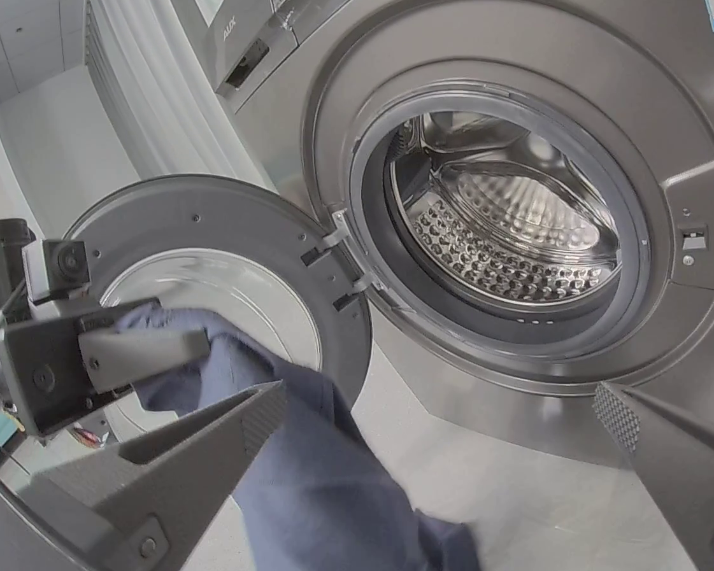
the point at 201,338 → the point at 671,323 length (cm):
33.0
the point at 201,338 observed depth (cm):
14.0
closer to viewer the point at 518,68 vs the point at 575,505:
point at 518,68
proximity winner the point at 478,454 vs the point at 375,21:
point at 375,21
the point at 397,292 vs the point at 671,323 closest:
point at 671,323
